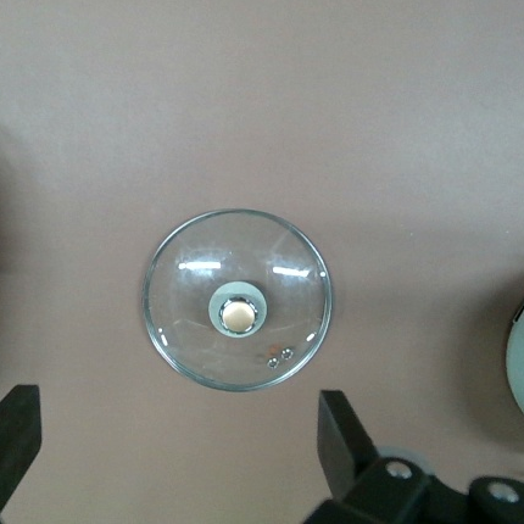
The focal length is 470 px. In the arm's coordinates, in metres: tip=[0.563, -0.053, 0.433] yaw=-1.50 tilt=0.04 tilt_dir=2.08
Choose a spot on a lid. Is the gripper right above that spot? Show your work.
Lid: at (237, 285)
Where the gripper would land: (213, 250)
Offset right in the image ≈ 0.028 m
Offset up in the image ≈ -0.043 m
Image right, in the arm's axes = (cos(yaw), sin(yaw)) = (cos(-1.50), sin(-1.50)) = (0.071, -0.997)
Image up, in the arm's axes = (-sin(yaw), cos(yaw)) = (0.997, 0.071)
Move = offset right × image right + offset up × image up = 0.028 × (0.071, -0.997) + (-0.043) × (0.997, 0.071) = (-0.041, -0.031) m
Target = tip + move = (0.563, -0.053) + (-0.041, -0.031) = (0.522, -0.084) m
Length of the move = √((-0.041)² + (-0.031)²) = 0.051 m
Lined up (within 0.02 m)? 0.051 ≥ 0.02, so no
